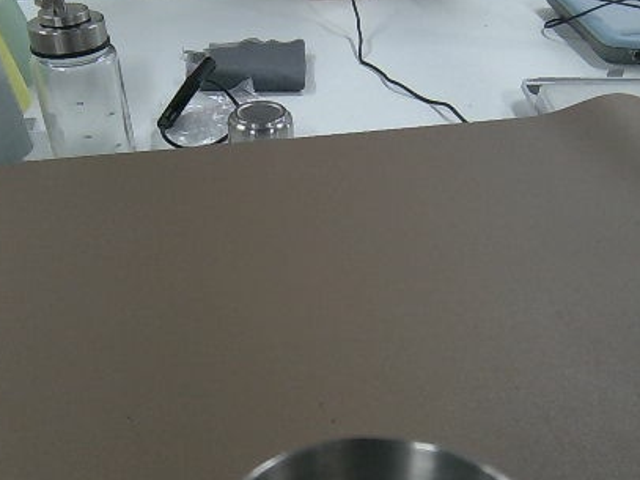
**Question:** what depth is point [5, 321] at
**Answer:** about 336 millimetres

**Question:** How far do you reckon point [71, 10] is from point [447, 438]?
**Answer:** about 371 millimetres

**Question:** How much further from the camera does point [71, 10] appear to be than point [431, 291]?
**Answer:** about 131 millimetres

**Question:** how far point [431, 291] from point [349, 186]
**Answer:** about 105 millimetres

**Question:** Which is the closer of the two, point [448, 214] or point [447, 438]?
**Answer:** point [447, 438]

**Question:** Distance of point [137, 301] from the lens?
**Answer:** about 348 millimetres

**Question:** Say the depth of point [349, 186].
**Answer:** about 435 millimetres

